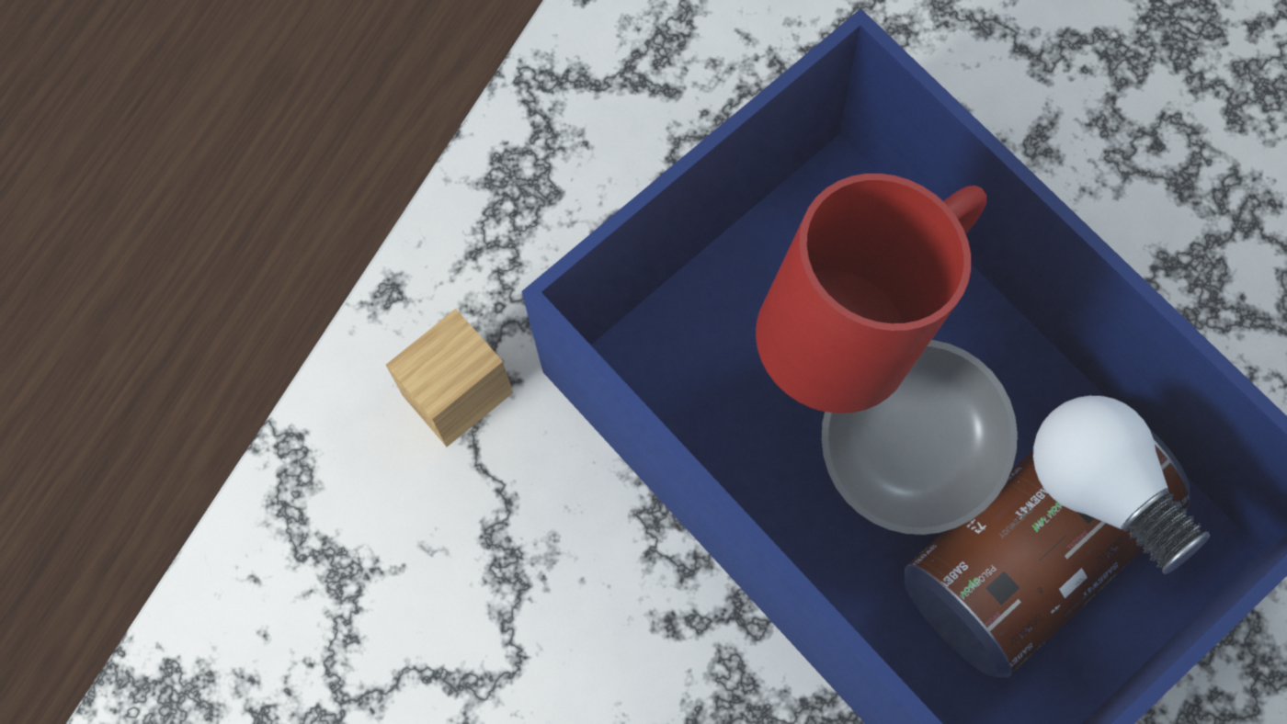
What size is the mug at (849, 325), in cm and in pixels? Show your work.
True span ≈ 10.9 cm
Opposite edges: (811, 407), (917, 184)
Apparent span = √((917 - 811)² + (407 - 184)²) = 247 px
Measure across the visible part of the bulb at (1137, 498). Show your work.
True span ≈ 8.1 cm
Opposite edges: (1051, 412), (1193, 553)
Apparent span = √((1193 - 1051)² + (553 - 412)²) = 200 px
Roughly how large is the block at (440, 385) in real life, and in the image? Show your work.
True span ≈ 4.5 cm
Opposite edges: (413, 408), (489, 346)
Apparent span = √((489 - 413)² + (408 - 346)²) = 98 px
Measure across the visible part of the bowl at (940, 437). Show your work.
True span ≈ 8.6 cm
Opposite edges: (846, 500), (1006, 393)
Apparent span = √((1006 - 846)² + (500 - 393)²) = 192 px
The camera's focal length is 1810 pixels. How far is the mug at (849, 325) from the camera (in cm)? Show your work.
Depth = focal length · true span / apparent span = 1810 · 10.9 / 247 = 79.9 cm
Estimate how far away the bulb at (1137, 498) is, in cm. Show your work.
Depth = focal length · true span / apparent span = 1810 · 8.1 / 200 = 73.3 cm
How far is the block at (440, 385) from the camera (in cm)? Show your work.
Depth = focal length · true span / apparent span = 1810 · 4.5 / 98 = 83.1 cm
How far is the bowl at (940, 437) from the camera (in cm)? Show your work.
Depth = focal length · true span / apparent span = 1810 · 8.6 / 192 = 81.1 cm
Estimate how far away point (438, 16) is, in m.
1.709
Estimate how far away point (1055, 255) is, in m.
0.807
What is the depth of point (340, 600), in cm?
85.5
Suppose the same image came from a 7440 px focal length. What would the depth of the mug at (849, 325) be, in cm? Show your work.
Depth = focal length · true span / apparent span = 7440 · 10.9 / 247 = 328.3 cm
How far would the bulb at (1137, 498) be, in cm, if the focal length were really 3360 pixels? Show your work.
Depth = focal length · true span / apparent span = 3360 · 8.1 / 200 = 136.1 cm
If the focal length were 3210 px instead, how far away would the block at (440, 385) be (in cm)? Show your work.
Depth = focal length · true span / apparent span = 3210 · 4.5 / 98 = 147.4 cm
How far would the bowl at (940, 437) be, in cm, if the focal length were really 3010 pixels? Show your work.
Depth = focal length · true span / apparent span = 3010 · 8.6 / 192 = 134.8 cm
